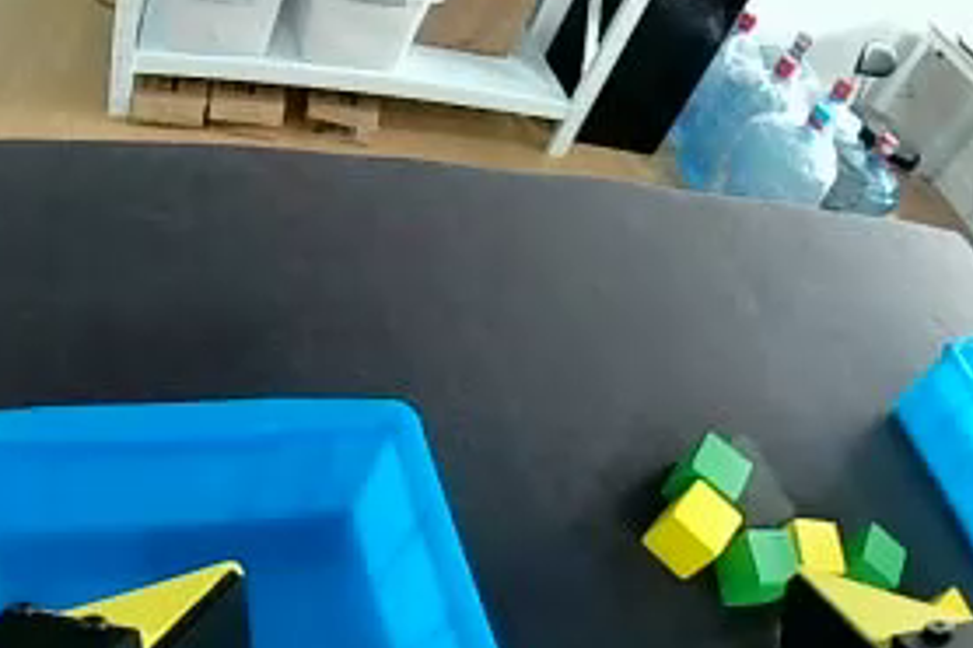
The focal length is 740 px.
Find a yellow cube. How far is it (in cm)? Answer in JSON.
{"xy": [694, 530], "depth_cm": 31.9}
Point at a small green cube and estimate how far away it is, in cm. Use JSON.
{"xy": [880, 558], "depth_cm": 35.1}
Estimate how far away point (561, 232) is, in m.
0.474
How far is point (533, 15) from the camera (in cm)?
188.4
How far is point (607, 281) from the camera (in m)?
0.458
